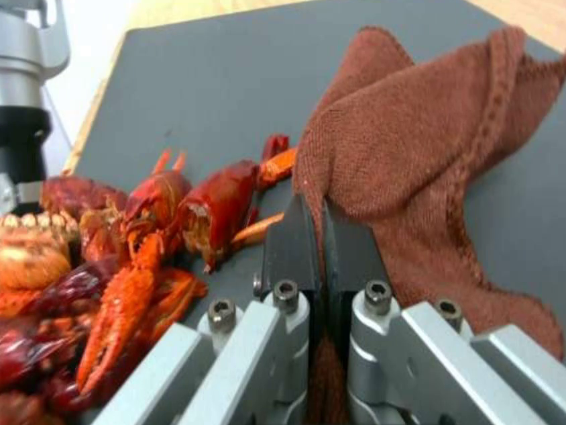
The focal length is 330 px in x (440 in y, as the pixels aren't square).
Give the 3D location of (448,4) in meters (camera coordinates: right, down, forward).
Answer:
(0.191, -0.180, 0.367)

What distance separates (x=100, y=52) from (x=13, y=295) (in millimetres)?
808

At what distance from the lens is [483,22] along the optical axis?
0.33 metres

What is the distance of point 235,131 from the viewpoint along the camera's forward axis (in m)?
0.23

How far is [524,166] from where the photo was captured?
19.4cm

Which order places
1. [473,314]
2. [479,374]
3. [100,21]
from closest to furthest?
[479,374], [473,314], [100,21]

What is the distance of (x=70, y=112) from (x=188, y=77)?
0.74 metres

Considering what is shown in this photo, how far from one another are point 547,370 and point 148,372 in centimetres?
8.4

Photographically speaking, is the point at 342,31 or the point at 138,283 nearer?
the point at 138,283

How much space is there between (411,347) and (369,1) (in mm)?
394

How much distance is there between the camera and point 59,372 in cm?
12.2

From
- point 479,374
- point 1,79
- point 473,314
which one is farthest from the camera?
point 1,79

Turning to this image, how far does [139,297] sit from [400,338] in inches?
3.88

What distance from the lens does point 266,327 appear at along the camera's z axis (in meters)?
0.08

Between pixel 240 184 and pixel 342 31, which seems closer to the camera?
pixel 240 184

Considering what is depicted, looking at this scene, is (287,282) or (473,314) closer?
(287,282)

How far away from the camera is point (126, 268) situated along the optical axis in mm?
136

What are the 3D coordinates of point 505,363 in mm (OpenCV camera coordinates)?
(49, 25, 71)

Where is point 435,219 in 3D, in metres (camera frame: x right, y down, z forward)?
(0.065, 0.002, 0.138)

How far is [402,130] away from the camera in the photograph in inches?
5.37

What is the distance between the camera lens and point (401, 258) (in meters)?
0.14

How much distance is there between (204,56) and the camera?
1.068ft

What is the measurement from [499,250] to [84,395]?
0.18m
